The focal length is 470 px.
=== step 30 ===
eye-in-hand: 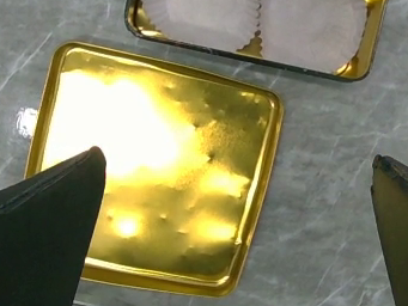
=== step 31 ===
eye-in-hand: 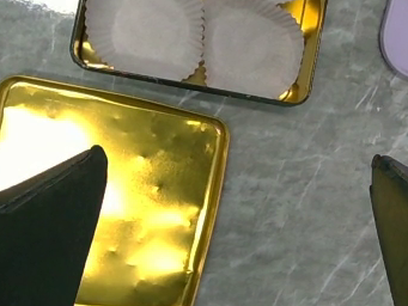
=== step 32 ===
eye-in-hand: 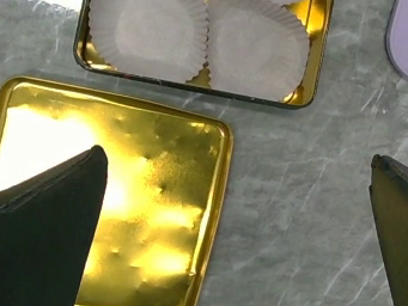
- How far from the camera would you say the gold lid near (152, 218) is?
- 38.4 cm
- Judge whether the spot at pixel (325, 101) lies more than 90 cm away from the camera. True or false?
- false
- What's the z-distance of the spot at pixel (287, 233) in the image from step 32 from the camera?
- 40.6 cm
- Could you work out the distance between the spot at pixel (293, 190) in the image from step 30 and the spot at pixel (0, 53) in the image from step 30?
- 24.8 cm
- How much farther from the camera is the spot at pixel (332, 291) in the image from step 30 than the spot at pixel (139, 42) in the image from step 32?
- 6.1 cm
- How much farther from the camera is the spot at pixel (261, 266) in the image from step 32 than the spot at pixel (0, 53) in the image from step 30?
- 5.6 cm
